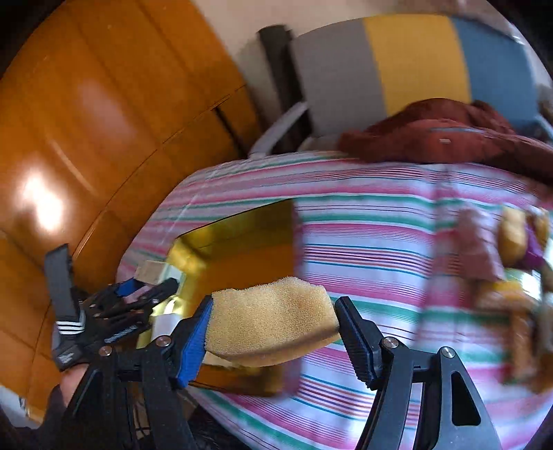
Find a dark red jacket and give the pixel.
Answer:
(449, 134)

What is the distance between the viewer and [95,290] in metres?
0.652

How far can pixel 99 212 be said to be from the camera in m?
0.647

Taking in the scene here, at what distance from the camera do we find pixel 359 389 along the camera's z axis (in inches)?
6.65

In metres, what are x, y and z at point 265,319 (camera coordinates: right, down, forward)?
(-0.005, 0.037, 0.098)

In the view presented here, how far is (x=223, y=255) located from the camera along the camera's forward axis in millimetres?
394

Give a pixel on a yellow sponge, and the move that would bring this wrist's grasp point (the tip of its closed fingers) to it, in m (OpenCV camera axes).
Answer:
(270,322), offset (-0.004, 0.001, -0.033)

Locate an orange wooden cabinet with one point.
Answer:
[86, 120]

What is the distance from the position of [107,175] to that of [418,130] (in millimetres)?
1019

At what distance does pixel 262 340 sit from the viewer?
0.091m

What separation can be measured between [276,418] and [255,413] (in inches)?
1.10

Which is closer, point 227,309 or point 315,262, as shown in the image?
point 227,309

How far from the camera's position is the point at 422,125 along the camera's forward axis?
0.254 metres

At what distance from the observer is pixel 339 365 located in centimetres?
19.5

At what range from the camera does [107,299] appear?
209 mm

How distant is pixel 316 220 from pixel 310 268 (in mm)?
89

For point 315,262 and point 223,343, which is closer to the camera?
point 223,343

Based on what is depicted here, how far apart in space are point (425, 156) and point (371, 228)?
18.8 cm

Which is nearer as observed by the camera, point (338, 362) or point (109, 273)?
point (338, 362)

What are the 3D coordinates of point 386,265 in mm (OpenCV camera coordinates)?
(140, 28, 243)
